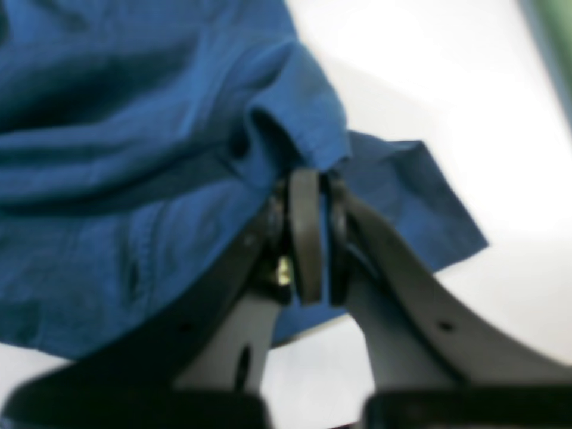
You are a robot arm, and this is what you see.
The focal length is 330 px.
What's the difference between how far the surface at (31, 89) is and how far the surface at (508, 167) is from the camera?
Approx. 0.03 meters
What's the difference between how far the surface at (94, 31) is and how far the surface at (456, 185) is from the camera?
Approx. 0.03 meters
i need the depth for the surface at (198, 116)
Approx. 0.16 meters
Find the distance between the surface at (94, 31) and the surface at (508, 277).
Approx. 0.25 meters
Checking: how far is the surface at (508, 277) from my camera right now?
Approx. 0.15 meters
How far does the surface at (398, 34) sit from the surface at (456, 185)?
Approx. 0.08 meters
Tell me if the surface at (398, 34) is beyond 0.4 meters from the camera. Reply YES or NO.
NO
